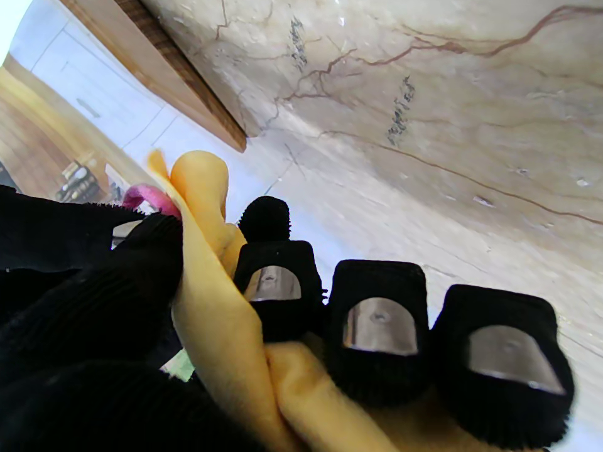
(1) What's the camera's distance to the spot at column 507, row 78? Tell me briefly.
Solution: Somewhere near 0.089 m.
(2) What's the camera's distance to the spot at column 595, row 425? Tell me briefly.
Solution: Somewhere near 0.305 m.
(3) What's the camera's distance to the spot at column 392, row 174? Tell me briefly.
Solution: Somewhere near 0.188 m.
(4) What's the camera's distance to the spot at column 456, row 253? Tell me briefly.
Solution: Somewhere near 0.216 m.
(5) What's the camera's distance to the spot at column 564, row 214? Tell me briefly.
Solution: Somewhere near 0.114 m.
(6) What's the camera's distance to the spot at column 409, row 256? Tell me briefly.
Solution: Somewhere near 0.301 m.
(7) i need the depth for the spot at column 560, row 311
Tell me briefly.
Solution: Looks like 0.173 m.
